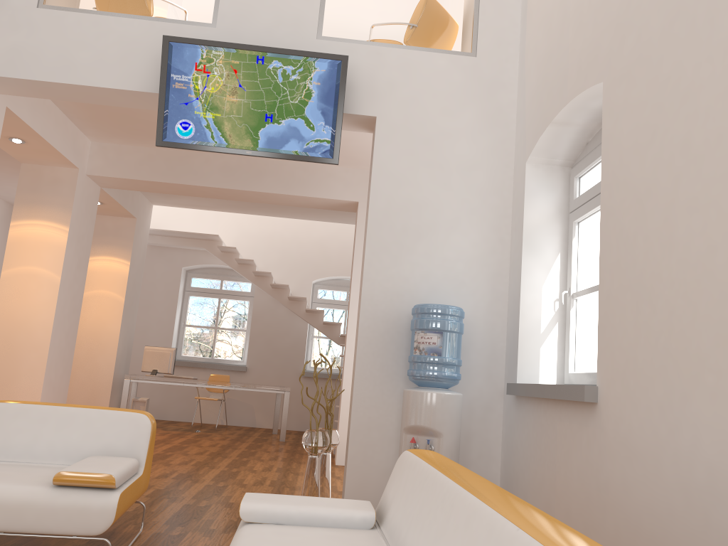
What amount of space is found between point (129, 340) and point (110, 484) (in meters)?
7.02

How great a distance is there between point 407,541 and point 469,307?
2.90m

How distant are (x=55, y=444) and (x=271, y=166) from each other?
4.65 m

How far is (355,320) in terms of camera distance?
23.5 ft

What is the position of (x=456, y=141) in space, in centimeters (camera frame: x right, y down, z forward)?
(73, -105, 500)

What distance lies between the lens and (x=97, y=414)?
343 cm

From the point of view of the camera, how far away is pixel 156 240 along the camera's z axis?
10453mm

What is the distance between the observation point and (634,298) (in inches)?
111

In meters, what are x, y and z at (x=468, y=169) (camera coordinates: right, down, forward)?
(0.82, -0.81, 4.97)

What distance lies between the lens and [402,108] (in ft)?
16.4

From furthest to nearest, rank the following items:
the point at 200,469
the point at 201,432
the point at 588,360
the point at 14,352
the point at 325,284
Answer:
the point at 325,284, the point at 201,432, the point at 14,352, the point at 200,469, the point at 588,360

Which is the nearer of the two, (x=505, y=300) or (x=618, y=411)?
(x=618, y=411)

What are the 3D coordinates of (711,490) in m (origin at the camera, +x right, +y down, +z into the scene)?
(1.19, 0.74, 2.15)

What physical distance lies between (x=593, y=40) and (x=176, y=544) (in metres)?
3.59

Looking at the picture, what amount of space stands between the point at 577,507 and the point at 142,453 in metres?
2.29

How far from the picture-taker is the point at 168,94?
474cm

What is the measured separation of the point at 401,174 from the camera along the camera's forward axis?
16.1ft

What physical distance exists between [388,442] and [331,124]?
2413mm

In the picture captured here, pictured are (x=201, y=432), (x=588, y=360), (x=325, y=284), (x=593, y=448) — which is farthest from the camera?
(x=325, y=284)

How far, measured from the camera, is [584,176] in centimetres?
453

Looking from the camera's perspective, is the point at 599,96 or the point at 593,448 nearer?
the point at 593,448

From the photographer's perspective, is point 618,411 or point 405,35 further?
point 405,35

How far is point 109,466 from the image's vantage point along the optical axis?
297 cm
